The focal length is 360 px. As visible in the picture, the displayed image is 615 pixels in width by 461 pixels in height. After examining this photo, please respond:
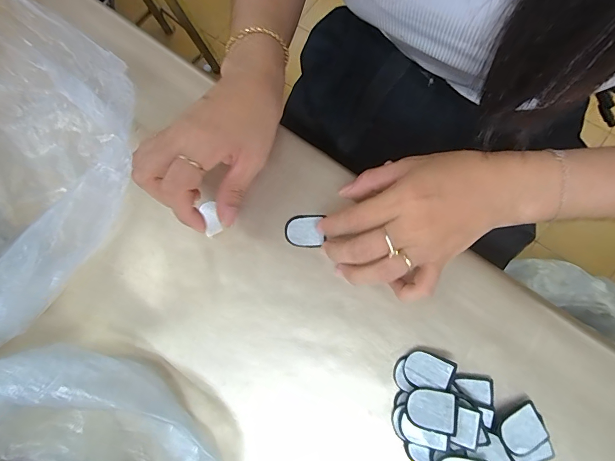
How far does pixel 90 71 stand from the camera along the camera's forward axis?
314mm

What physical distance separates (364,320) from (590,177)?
0.19 m

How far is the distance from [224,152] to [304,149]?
0.09m

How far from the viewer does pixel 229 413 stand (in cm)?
27.0

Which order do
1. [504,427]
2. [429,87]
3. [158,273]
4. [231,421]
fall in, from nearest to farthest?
[504,427] < [231,421] < [158,273] < [429,87]

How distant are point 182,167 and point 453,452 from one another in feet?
0.86

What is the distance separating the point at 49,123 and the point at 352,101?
0.984 ft

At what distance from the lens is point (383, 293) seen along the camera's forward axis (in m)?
0.28

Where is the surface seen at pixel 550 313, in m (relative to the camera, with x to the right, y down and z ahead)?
(0.182, 0.062, 0.267)

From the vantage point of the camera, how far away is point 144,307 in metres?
0.29

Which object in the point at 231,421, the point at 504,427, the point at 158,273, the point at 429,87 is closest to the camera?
the point at 504,427

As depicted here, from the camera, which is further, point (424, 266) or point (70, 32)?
point (70, 32)

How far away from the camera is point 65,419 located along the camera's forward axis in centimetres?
26.6

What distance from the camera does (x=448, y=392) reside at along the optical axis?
24.9 cm

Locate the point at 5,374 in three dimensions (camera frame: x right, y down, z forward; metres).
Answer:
(-0.204, 0.097, 0.241)

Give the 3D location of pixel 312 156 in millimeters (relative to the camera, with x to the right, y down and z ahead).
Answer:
(4, -65, 313)

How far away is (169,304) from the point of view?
29.1cm

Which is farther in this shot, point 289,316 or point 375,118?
point 375,118

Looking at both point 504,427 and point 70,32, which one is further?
point 70,32

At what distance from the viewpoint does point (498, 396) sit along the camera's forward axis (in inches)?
10.06

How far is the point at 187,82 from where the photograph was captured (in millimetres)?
363

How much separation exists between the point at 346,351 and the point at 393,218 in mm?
109

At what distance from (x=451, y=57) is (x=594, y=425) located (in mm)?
273
